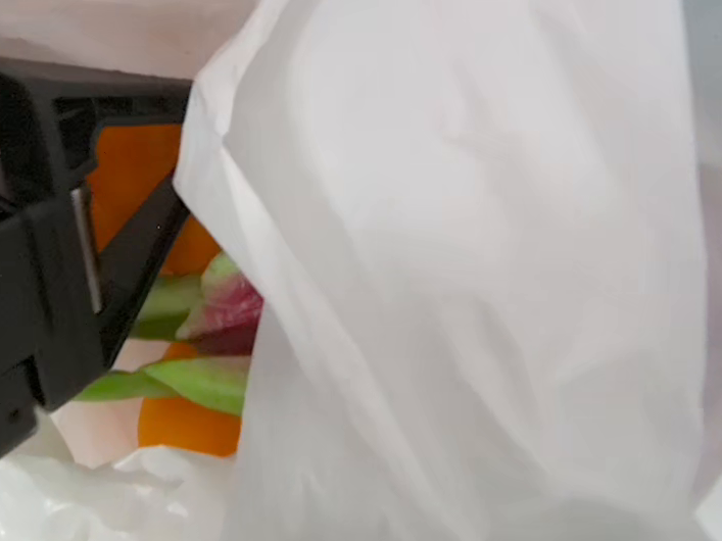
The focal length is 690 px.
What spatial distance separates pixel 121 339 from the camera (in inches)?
6.09

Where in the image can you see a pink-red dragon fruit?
[228, 310]

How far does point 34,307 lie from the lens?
12.8 centimetres

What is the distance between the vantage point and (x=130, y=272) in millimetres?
159

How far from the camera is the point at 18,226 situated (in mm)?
121

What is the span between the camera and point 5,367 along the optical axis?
126mm

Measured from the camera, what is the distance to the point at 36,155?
124 mm

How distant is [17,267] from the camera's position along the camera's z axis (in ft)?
0.404

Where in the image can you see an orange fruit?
[126,173]

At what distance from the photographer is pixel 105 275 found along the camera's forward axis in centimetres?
15.8
